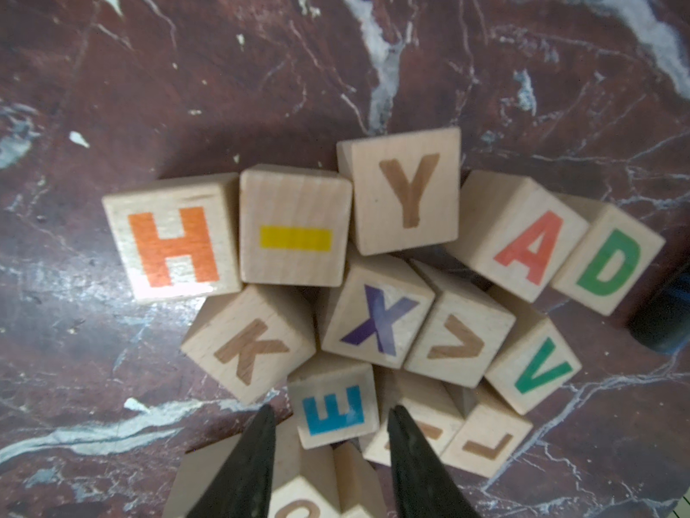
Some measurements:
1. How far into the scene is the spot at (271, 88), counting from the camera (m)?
About 0.094 m.
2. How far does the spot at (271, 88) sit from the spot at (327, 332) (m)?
About 0.076 m.
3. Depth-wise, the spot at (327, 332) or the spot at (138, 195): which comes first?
The spot at (138, 195).
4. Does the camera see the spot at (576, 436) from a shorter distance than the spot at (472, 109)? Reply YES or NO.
NO.
